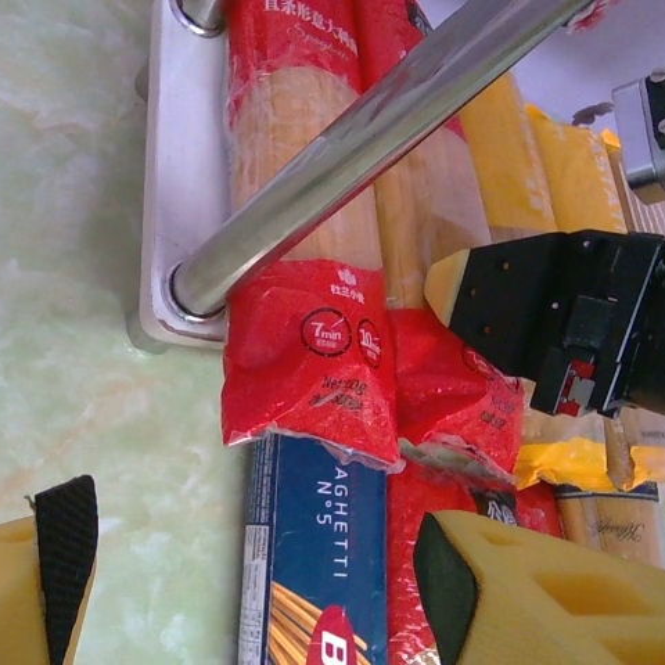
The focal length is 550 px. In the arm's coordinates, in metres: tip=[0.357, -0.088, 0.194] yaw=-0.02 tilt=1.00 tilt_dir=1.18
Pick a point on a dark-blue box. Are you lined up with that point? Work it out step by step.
Dark-blue box: pixel (316, 553)
Where the gripper would land, going straight down: (61, 529)
Offset right in the image: about 0.114 m
Offset up in the image: about -0.008 m
Image right, in the arm's axes = (cos(yaw), sin(yaw)) = (cos(-0.02), sin(-0.02)) = (1.000, -0.020)
Image up, in the arm's axes = (-sin(yaw), cos(yaw)) = (0.020, 1.000)
Move = offset right * image right + offset up * image up = 0.114 * (1.000, -0.020) + (-0.008) * (0.020, 1.000) = (0.114, -0.010) m
New position = tip + move = (0.357, -0.088) + (0.114, -0.010) = (0.471, -0.098) m
Distance to move = sqrt(0.114^2 + (-0.010)^2) = 0.114 m
Lined up (within 0.02 m)? 0.114 >= 0.02, so no
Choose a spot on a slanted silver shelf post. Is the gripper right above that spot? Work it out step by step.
Slanted silver shelf post: pixel (365, 139)
Where the gripper would land, going straight down: (61, 529)
Offset right in the image: about 0.023 m
Offset up in the image: about 0.084 m
Image right, in the arm's axes = (cos(yaw), sin(yaw)) = (cos(-0.02), sin(-0.02)) = (1.000, -0.020)
Image up, in the arm's axes = (-sin(yaw), cos(yaw)) = (0.020, 1.000)
Move = offset right * image right + offset up * image up = 0.023 * (1.000, -0.020) + 0.084 * (0.020, 1.000) = (0.025, 0.084) m
New position = tip + move = (0.357, -0.088) + (0.025, 0.084) = (0.382, -0.004) m
Distance to move = sqrt(0.025^2 + 0.084^2) = 0.088 m
Lined up (within 0.02 m)? 0.088 >= 0.02, so no
